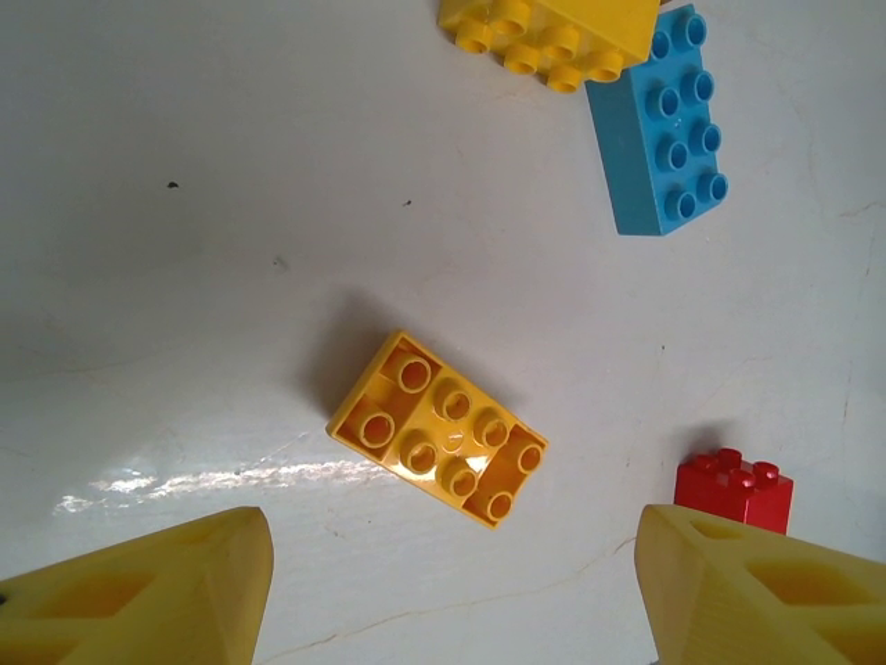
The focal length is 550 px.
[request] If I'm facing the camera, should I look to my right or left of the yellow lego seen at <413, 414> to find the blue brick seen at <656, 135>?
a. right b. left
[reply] b. left
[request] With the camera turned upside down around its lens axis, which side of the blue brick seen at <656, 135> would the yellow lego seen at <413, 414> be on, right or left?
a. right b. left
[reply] a. right
